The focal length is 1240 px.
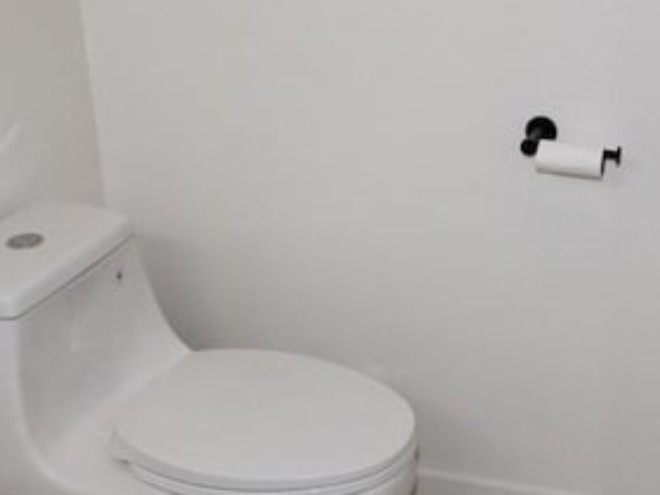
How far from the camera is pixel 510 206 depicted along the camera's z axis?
2.13 metres

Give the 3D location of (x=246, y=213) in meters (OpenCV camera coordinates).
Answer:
(-0.15, -0.06, 2.34)

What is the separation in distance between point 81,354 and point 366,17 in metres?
0.73

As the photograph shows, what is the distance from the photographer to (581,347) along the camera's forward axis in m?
2.18

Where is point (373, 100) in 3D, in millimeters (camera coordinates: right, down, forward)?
(76, -257, 2156)

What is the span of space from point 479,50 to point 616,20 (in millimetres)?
236

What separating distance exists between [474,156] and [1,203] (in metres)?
0.80

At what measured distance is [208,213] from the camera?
2.37 metres

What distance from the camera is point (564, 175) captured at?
205 cm

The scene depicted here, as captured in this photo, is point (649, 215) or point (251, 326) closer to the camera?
point (649, 215)

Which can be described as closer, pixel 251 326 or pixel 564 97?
pixel 564 97

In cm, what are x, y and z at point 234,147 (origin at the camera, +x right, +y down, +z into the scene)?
(-17, -18, 230)

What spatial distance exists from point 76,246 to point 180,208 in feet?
1.27

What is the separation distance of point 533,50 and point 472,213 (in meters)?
0.32

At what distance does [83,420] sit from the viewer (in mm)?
2057

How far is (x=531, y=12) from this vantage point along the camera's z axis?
6.53ft

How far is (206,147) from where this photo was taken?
2319 mm

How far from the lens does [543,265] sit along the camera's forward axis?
215cm

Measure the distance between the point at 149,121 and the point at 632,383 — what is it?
101 cm

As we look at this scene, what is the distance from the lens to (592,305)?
2.15m
